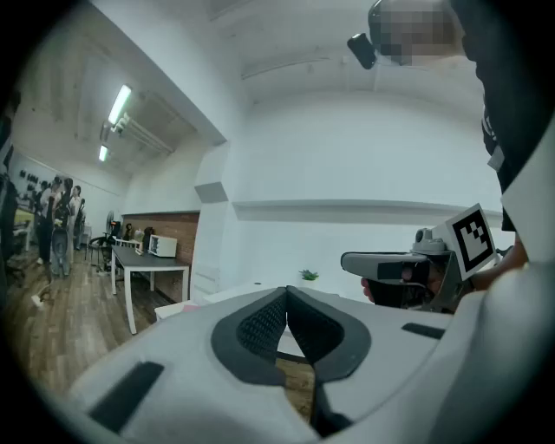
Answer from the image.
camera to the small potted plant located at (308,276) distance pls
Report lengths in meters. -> 0.962 meters, roughly.
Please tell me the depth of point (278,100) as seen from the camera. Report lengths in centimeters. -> Looks like 141.9 centimeters.
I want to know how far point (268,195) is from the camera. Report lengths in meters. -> It's roughly 1.113 meters from the lens.
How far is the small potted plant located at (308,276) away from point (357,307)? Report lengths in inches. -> 38.6 inches or so.
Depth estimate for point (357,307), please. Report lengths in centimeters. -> About 6.8 centimeters from the camera.
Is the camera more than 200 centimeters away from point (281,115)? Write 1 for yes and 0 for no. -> 0
